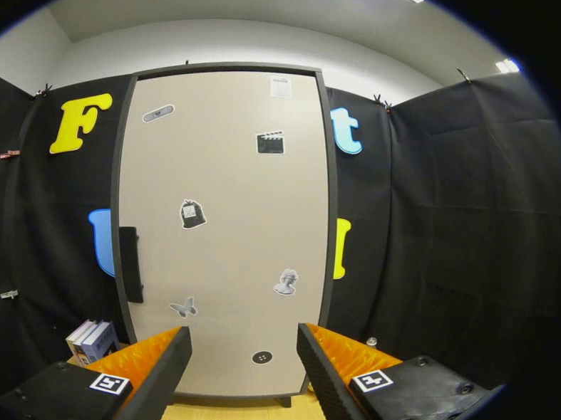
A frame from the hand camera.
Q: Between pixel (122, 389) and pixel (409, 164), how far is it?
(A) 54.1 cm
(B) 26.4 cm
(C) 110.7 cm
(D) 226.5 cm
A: C
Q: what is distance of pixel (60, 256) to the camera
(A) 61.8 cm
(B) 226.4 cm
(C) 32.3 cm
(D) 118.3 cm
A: A
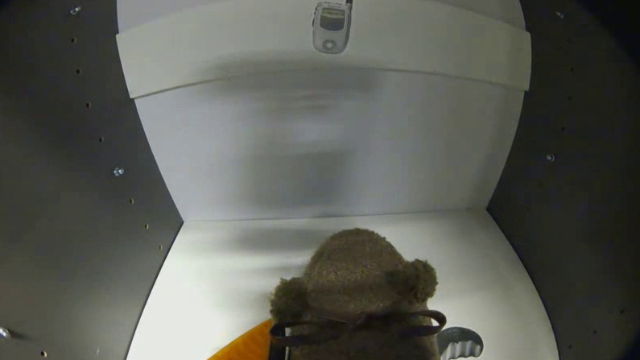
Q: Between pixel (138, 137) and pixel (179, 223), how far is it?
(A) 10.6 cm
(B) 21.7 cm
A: A
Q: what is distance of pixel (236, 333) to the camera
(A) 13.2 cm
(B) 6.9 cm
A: A
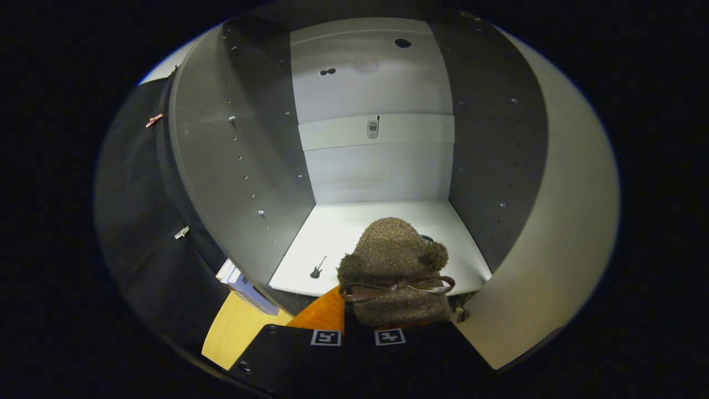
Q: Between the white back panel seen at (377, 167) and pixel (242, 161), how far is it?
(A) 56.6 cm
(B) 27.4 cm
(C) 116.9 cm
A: B
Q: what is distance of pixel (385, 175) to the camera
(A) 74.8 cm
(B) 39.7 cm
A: B
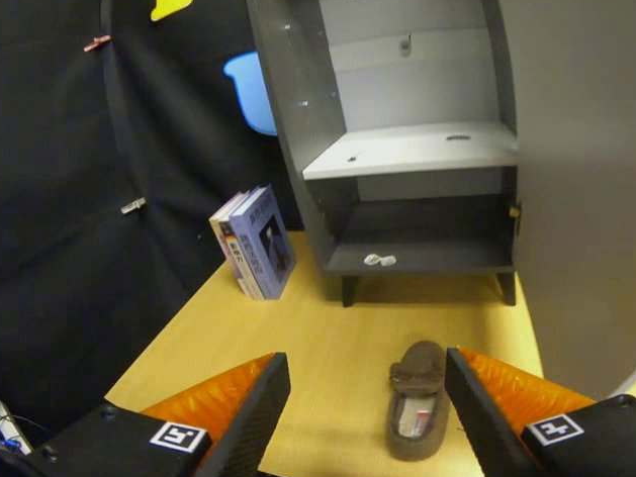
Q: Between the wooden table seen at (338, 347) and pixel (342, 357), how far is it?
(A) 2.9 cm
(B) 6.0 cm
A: A
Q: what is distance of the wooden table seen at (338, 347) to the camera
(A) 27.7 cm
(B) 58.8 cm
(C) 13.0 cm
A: B
